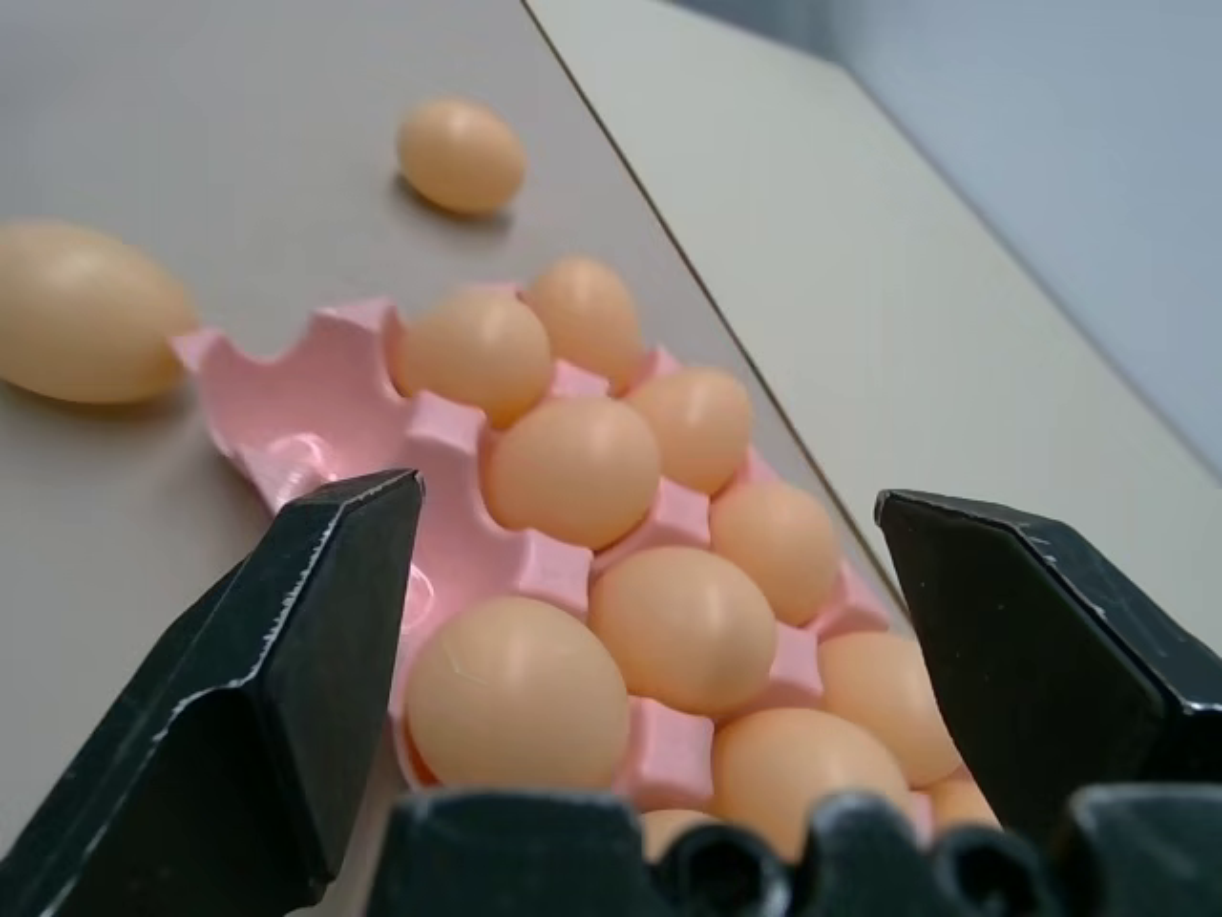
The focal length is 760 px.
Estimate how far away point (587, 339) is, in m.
0.226
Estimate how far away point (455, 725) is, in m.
0.131
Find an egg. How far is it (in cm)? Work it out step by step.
Position in the image: (90, 310)
Endpoints: (98, 234), (98, 404)
Apparent size = 404 - 234 = 170 px
Physical size ≈ 3.9 cm
Distance from the camera = focal length * physical size / apparent size = 760 * 3.9 / 170 = 17.4 cm
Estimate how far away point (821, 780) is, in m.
0.155
